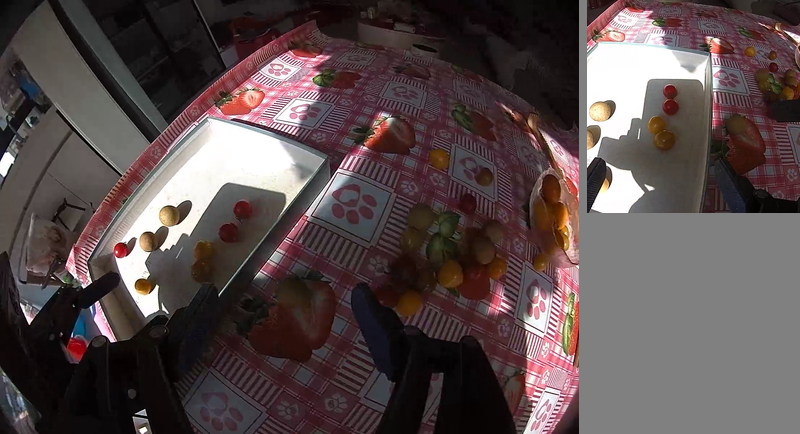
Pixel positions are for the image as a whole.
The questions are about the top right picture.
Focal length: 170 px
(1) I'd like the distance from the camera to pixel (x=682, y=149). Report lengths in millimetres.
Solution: 182 millimetres
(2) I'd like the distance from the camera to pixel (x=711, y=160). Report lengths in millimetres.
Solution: 182 millimetres
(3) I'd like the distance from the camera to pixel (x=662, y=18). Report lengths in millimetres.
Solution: 451 millimetres
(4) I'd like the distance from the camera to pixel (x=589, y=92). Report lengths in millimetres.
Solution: 211 millimetres
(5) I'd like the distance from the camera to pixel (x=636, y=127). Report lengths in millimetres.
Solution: 189 millimetres
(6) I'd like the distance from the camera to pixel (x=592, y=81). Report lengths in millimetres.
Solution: 226 millimetres
